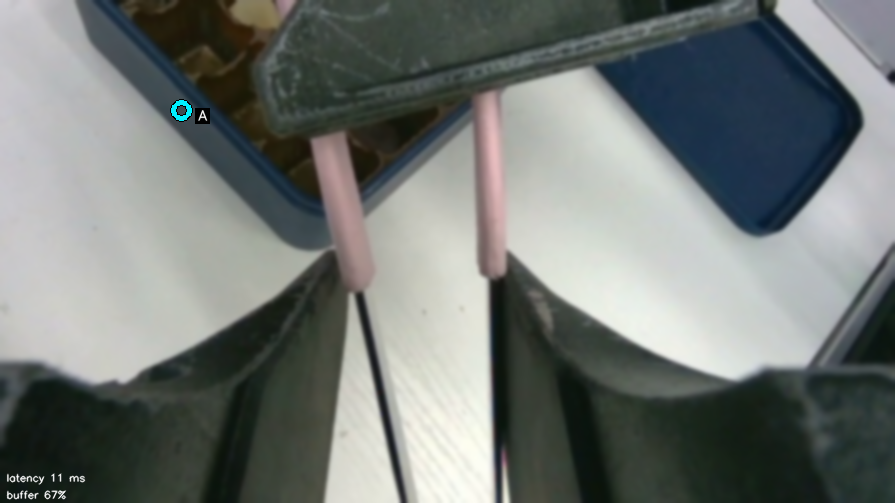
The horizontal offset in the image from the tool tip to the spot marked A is 10.9 cm to the left.
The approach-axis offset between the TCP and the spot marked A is 11.3 cm.
